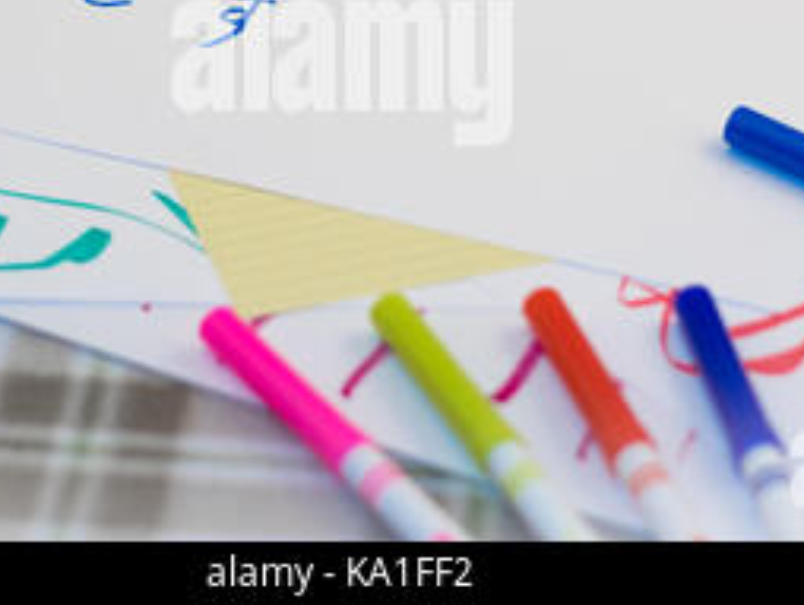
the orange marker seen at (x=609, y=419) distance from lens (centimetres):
56.3
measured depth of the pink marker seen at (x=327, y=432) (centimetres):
56.5
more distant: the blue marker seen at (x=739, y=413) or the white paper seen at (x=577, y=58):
white paper
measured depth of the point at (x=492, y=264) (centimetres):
60.6
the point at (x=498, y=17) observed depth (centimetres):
67.4
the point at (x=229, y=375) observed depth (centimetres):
58.4
